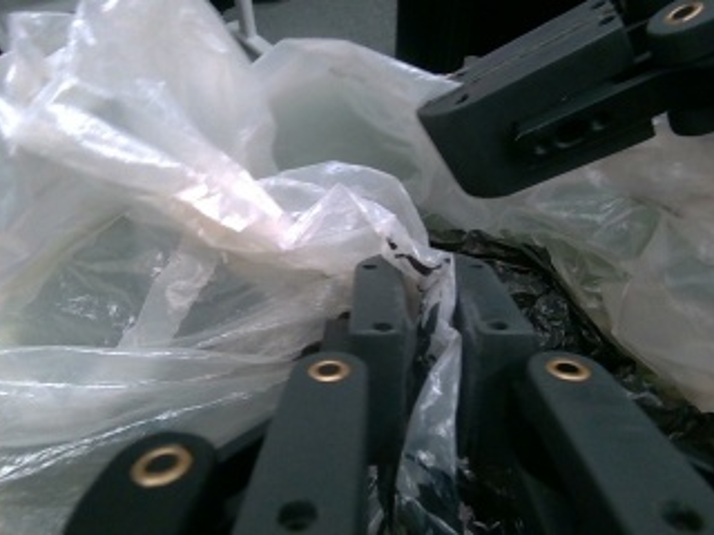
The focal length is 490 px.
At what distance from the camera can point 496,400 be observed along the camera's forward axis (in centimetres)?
7.6

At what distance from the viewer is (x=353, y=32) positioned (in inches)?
71.52

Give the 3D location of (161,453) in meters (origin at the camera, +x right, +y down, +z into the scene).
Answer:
(-0.023, 0.022, 0.057)

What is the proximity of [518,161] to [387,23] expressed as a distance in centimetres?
198.6

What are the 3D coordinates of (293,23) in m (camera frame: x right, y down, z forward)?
(-0.243, -0.935, 1.854)

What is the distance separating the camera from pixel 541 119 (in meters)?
0.093

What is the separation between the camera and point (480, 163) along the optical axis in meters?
0.100

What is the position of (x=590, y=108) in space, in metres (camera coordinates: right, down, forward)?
(0.044, -0.030, 0.089)

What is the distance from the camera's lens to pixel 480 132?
96 millimetres

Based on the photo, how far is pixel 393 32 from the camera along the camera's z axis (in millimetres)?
1816

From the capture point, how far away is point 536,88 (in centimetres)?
9.1

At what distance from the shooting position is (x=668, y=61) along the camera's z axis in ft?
0.279

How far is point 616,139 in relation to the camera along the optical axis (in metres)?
0.092
